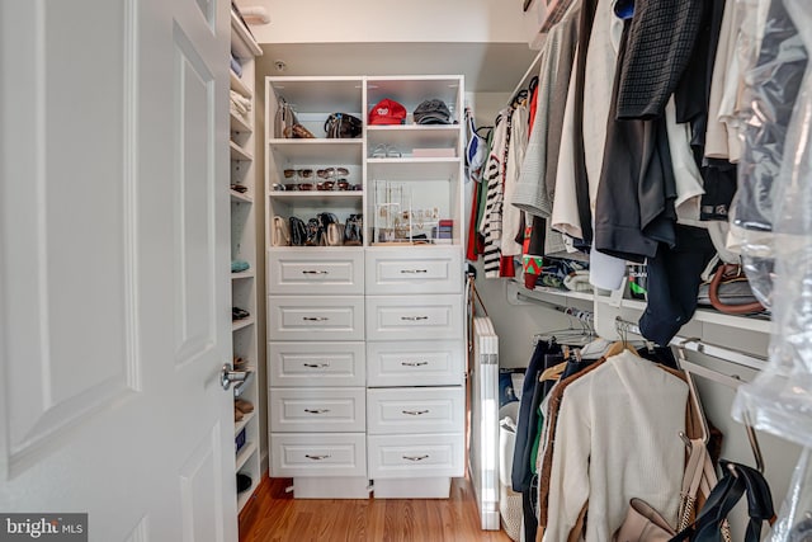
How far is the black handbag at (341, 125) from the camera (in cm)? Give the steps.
Opposite edges: (324, 125), (362, 125)
Actual span ≈ 19.6 cm
Span in pixels = 362 - 324 = 38 px
Focal length ≈ 360 px
Distance from the camera = focal length * actual span / span in pixels = 360 * 19.6 / 38 = 185.7 cm
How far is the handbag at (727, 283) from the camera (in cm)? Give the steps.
Opposite edges: (698, 304), (762, 304)
Actual span ≈ 11.4 cm
Span in pixels = 762 - 698 = 64 px
Distance from the camera = focal length * actual span / span in pixels = 360 * 11.4 / 64 = 64.1 cm
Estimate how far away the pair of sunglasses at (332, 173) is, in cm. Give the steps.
Opposite edges: (315, 173), (349, 172)
Actual span ≈ 18.0 cm
Span in pixels = sqrt((349 - 315)^2 + (173 - 172)^2) = 34 px
Distance from the camera = focal length * actual span / span in pixels = 360 * 18.0 / 34 = 190.6 cm
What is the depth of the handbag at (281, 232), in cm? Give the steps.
Opposite edges: (280, 215), (280, 246)
Actual span ≈ 15.3 cm
Span in pixels = 246 - 215 = 31 px
Distance from the camera = focal length * actual span / span in pixels = 360 * 15.3 / 31 = 177.7 cm
